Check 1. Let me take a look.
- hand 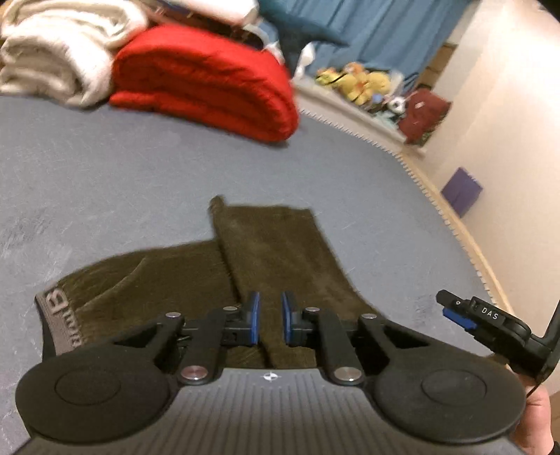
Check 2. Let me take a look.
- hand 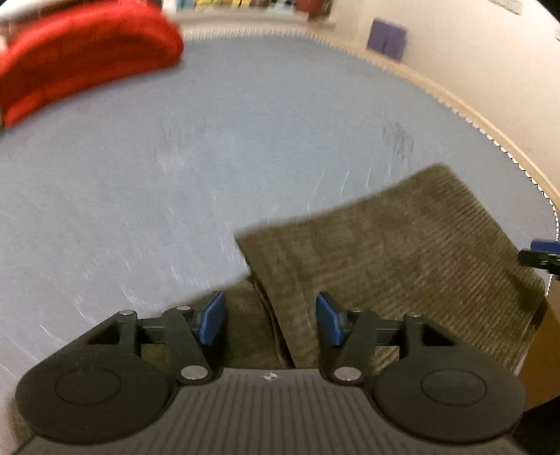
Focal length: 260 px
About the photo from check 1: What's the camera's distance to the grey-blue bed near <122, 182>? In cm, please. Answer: Approximately 42.7 centimetres.
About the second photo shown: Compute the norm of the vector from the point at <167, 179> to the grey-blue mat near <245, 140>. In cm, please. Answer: Just about 14.5 centimetres.
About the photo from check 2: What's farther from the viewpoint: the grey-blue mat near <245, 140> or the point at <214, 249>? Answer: The farther one is the grey-blue mat near <245, 140>.
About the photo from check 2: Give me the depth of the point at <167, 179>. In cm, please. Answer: Roughly 32.4 centimetres from the viewpoint.
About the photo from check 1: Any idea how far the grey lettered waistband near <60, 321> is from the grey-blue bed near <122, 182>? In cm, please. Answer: About 30.2 centimetres apart.
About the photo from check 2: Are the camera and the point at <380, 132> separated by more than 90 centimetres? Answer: No
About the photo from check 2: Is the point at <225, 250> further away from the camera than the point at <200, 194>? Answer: No
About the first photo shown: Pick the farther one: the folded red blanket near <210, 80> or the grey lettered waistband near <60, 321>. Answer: I'd go with the folded red blanket.
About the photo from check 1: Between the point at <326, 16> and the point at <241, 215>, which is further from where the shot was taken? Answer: That's the point at <326, 16>.
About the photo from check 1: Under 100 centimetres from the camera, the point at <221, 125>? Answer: Yes
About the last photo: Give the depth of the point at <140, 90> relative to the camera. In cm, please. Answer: Approximately 50.3 centimetres.
